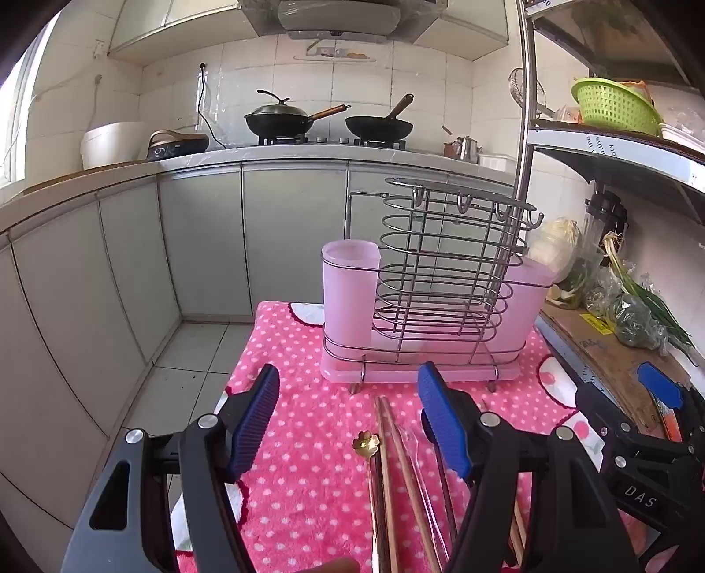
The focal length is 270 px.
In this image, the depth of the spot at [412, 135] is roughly 52.2 inches.
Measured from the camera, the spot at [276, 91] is 44.6 inches away.
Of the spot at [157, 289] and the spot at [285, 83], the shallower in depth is the spot at [157, 289].
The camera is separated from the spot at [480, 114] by 46.1 inches.
